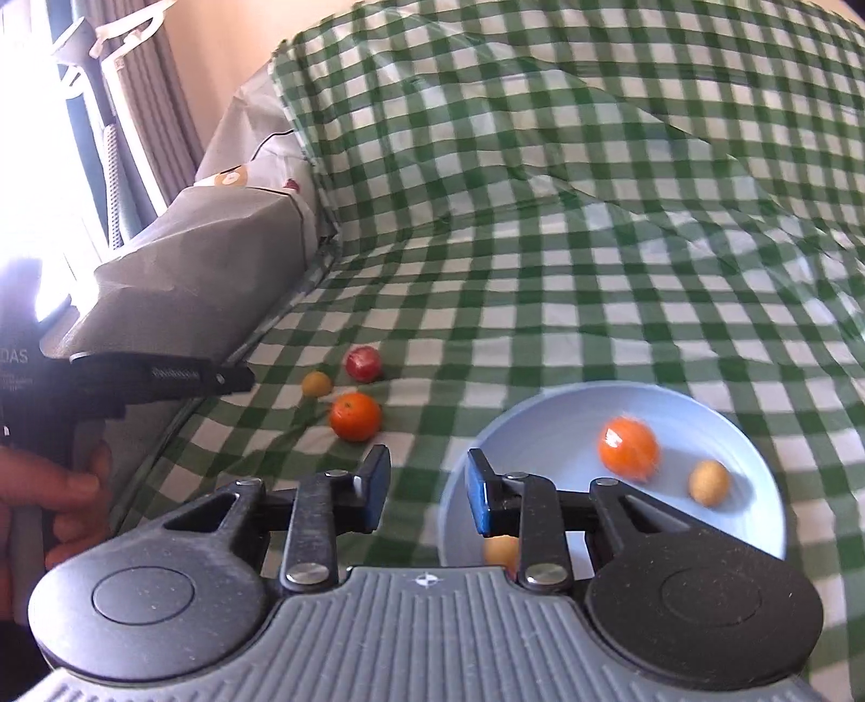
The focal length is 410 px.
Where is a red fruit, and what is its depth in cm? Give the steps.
Location: (361, 362)
Opposite edges: (363, 346), (363, 382)
Apparent size = 382 - 346 = 36 px
True size: about 3.2 cm
Depth = focal length * true size / apparent size = 410 * 3.2 / 36 = 36.4 cm
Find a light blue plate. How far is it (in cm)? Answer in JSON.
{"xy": [547, 437], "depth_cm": 25.8}
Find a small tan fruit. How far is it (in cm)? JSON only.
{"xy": [710, 481], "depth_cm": 18.5}
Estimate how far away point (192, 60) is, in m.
0.683
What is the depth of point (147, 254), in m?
0.331
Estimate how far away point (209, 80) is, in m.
0.719
